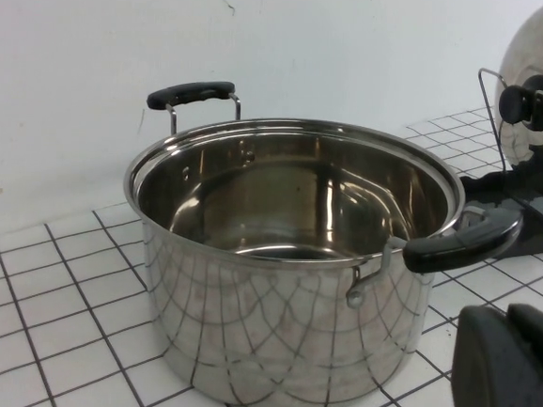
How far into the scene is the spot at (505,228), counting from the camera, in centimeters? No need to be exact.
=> 28 cm
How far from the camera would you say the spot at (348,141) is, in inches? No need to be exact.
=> 19 in
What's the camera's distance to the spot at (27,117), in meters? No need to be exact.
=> 0.53 m
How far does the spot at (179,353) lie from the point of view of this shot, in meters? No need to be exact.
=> 0.38 m
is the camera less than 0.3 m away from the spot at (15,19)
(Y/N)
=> N
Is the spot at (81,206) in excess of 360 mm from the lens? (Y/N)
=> Y
